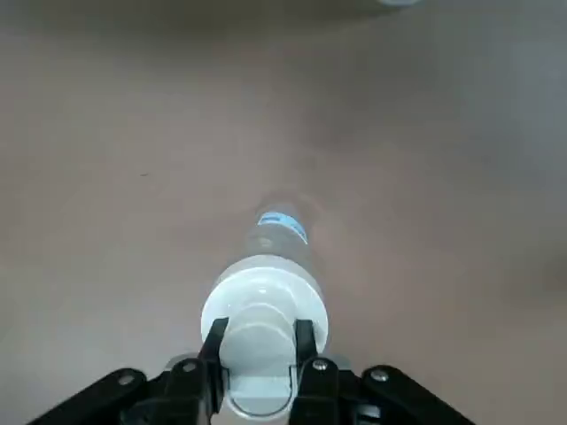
Work out whether the condiment bottle @ x=283, y=227 or the spot at pixel x=477, y=135 is the more distant one.
The spot at pixel x=477, y=135.
What's the camera's distance to the spot at pixel x=490, y=399? Report lengths in cm.
40.9cm.
Find the depth of the spot at pixel x=222, y=164. Report lengths in cm.
37.4cm.
